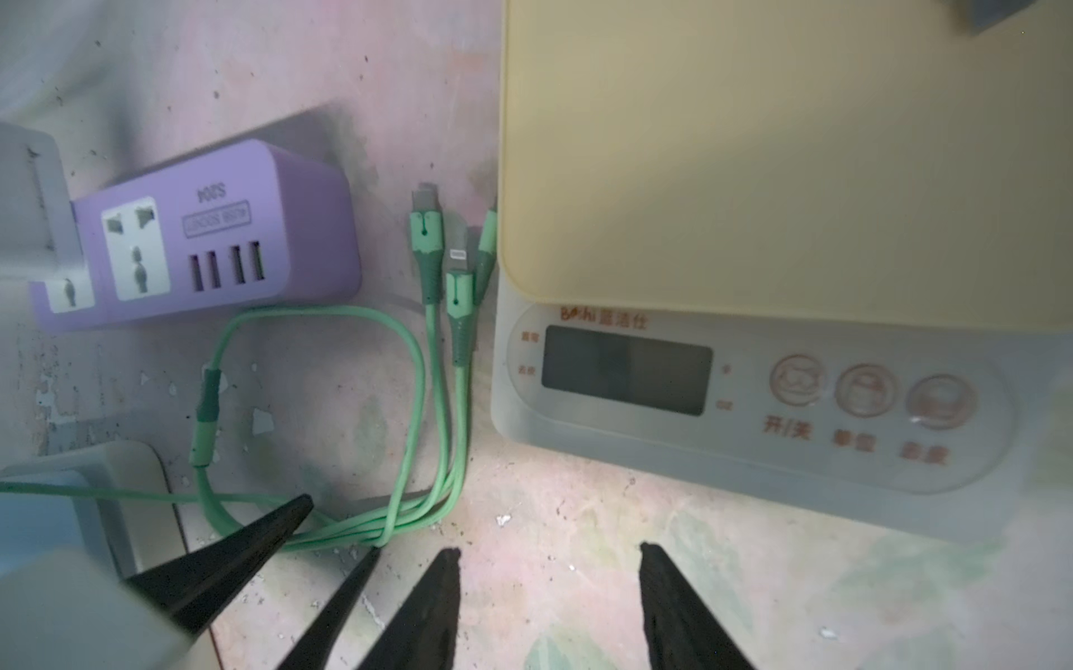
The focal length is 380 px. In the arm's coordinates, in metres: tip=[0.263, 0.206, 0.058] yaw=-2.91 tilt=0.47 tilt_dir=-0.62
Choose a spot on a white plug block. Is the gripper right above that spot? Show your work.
White plug block: at (132, 221)
Spot straight below the gripper: (584, 479)
Offset right in the image ≈ -0.182 m
Offset up in the image ≈ 0.091 m
Image right, in the arm's axes = (cos(yaw), sin(yaw)) = (cos(-2.91), sin(-2.91)) = (-0.973, -0.230)
Image up, in the arm's axes = (-sin(yaw), cos(yaw)) = (0.230, -0.973)
Move = offset right × image right + offset up × image up = -0.182 × (-0.973, -0.230) + 0.091 × (0.230, -0.973) = (0.198, -0.047) m
Target = tip + move = (0.263, 0.206) + (0.198, -0.047) = (0.461, 0.159) m
Length of the move = √(0.198² + (-0.047)²) = 0.204 m
Lined up (within 0.02 m)? 0.204 ≥ 0.02, so no
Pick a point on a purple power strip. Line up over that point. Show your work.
Purple power strip: at (240, 217)
Spot straight below the gripper: (584, 479)
Offset right in the image ≈ -0.121 m
Offset up in the image ≈ 0.089 m
Image right, in the arm's axes = (cos(yaw), sin(yaw)) = (cos(-2.91), sin(-2.91)) = (-0.973, -0.230)
Image up, in the arm's axes = (-sin(yaw), cos(yaw)) = (0.230, -0.973)
Move = offset right × image right + offset up × image up = -0.121 × (-0.973, -0.230) + 0.089 × (0.230, -0.973) = (0.138, -0.059) m
Target = tip + move = (0.263, 0.206) + (0.138, -0.059) = (0.401, 0.147) m
Length of the move = √(0.138² + (-0.059)²) = 0.150 m
Lined up before moving (within 0.02 m)? 0.150 ≥ 0.02, so no
